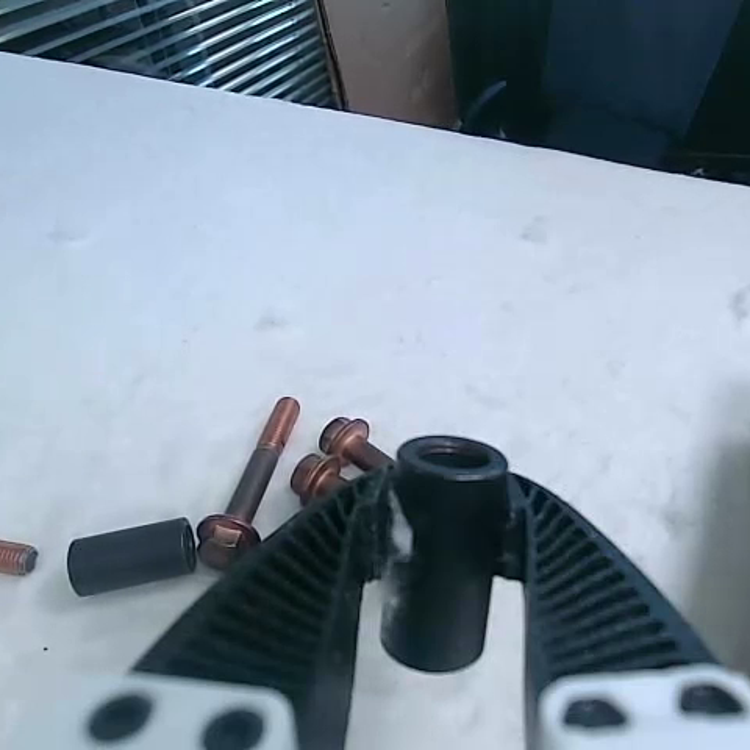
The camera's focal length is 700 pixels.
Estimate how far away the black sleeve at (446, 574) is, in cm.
13.1
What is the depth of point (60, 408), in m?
0.28
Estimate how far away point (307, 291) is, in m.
0.34
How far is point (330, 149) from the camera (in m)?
0.45
